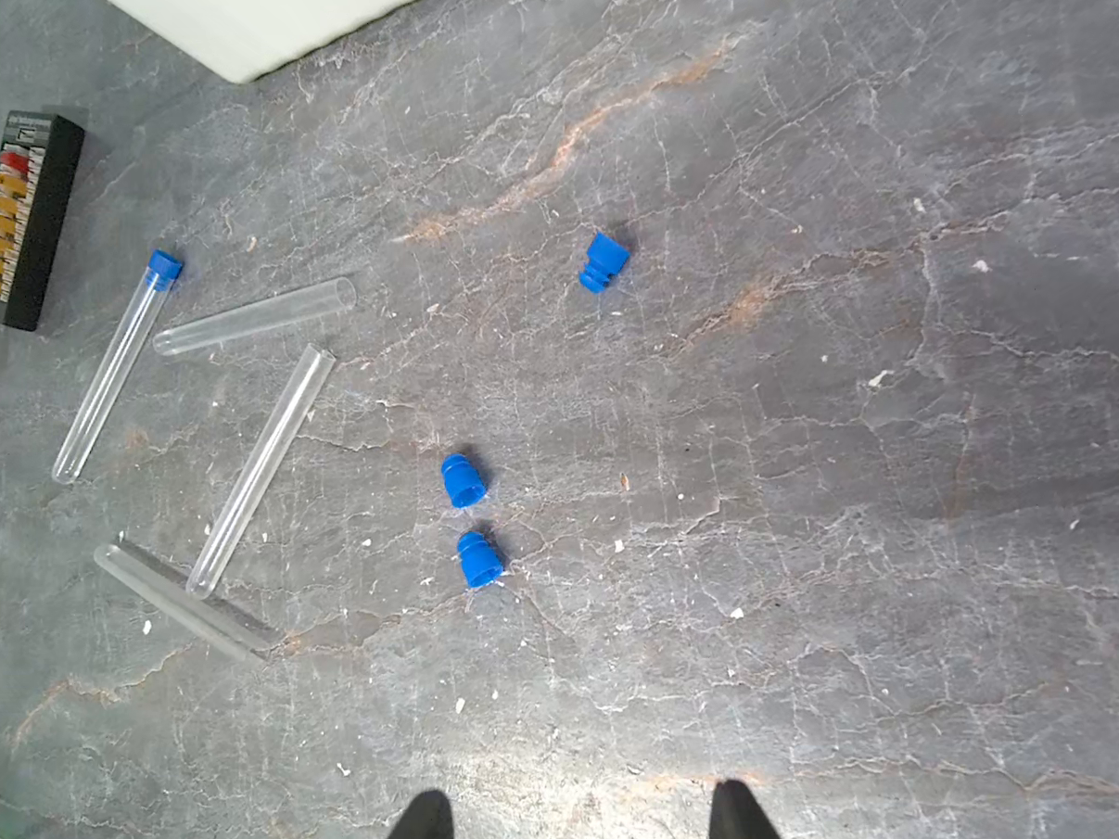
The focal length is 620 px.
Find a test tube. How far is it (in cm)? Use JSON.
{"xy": [163, 268], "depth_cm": 38.6}
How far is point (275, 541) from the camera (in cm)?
34.0
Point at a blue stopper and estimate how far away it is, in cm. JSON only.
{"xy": [608, 253], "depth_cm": 26.1}
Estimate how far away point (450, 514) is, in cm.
29.5
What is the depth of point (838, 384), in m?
0.23
